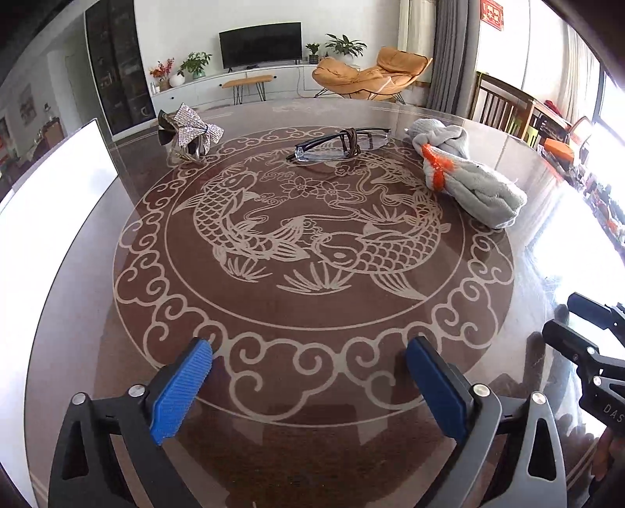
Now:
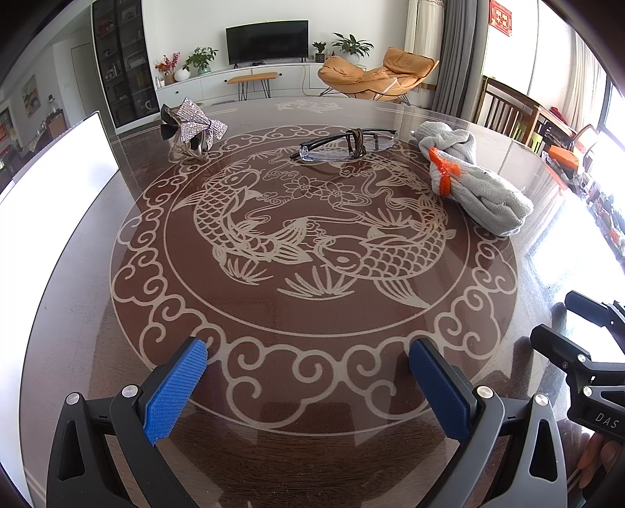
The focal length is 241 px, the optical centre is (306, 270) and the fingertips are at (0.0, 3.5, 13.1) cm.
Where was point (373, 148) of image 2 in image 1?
[368, 147]
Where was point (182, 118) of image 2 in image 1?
[179, 124]
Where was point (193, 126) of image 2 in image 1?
[190, 131]
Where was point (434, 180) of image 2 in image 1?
[427, 176]
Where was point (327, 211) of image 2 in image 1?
[323, 209]
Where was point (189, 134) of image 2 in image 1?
[186, 139]
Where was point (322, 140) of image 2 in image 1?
[316, 140]
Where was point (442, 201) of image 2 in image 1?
[437, 196]
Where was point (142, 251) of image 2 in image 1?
[144, 254]
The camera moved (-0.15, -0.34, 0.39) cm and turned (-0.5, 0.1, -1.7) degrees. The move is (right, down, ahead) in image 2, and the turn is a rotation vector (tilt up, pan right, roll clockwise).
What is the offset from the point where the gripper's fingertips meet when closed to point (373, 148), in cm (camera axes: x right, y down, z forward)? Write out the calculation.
Match in image 1: (368, 147)
Lens distortion: too large to triangulate
Depth ≈ 24.0 cm
Right of the camera ≈ 7.7 cm
Down from the camera ≈ -13.9 cm
From the fingertips = (right, down, depth) − fingertips = (7.7, -13.9, 24.0) − (0.0, 3.5, 13.1) = (7.7, -17.4, 10.9) cm
Between the fingers? no
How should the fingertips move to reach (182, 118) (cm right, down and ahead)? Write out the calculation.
Match in image 1: (179, 124)
Lens distortion: too large to triangulate
Depth ≈ 17.8 cm
Right of the camera ≈ -12.1 cm
Down from the camera ≈ -14.9 cm
From the fingertips = (right, down, depth) − fingertips = (-12.1, -14.9, 17.8) − (0.0, 3.5, 13.1) = (-12.1, -18.4, 4.7) cm
Between the fingers? no
